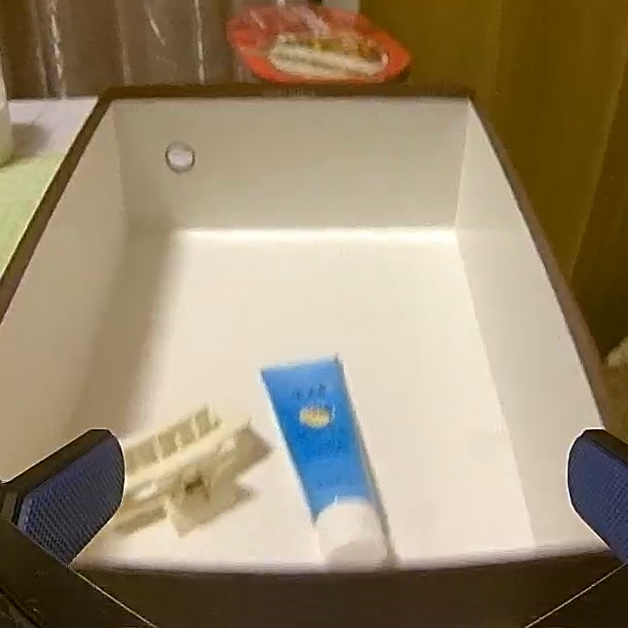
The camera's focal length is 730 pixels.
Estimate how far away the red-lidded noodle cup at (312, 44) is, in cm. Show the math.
True size ≈ 14.6 cm
Edges: (229, 42), (405, 47)
Apparent size = √((405 - 229)² + (47 - 42)²) = 176 px
Distance from the camera = focal length × true size / apparent size = 730 × 14.6 / 176 = 60.6 cm
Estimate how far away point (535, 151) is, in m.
0.81
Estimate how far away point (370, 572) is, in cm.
19.3
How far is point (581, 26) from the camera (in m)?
0.72
